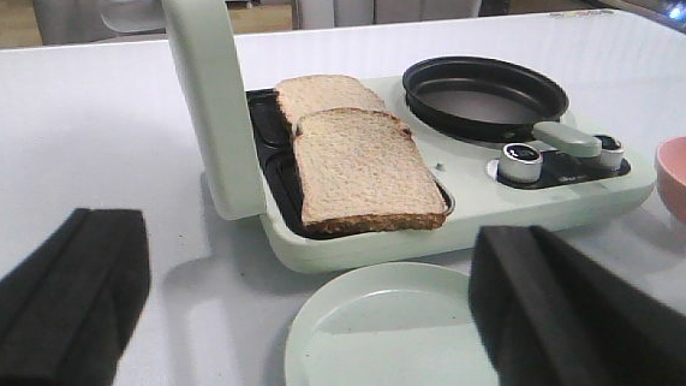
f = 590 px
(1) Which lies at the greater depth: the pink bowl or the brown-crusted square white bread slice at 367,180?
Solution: The pink bowl is more distant.
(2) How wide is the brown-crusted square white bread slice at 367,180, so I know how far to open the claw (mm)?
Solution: Looks like 101 millimeters.
